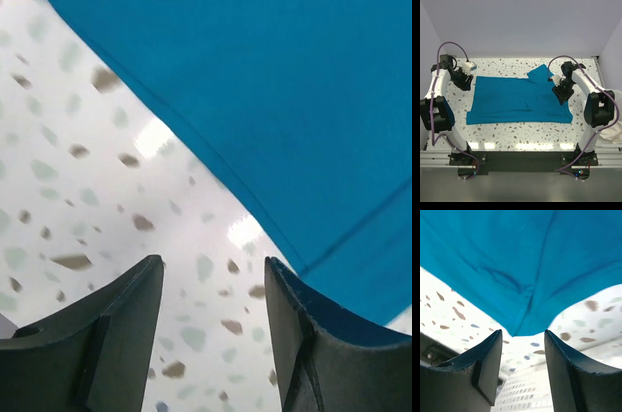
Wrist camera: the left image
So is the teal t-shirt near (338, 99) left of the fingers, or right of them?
right

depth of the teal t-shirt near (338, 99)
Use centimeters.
24.0 cm

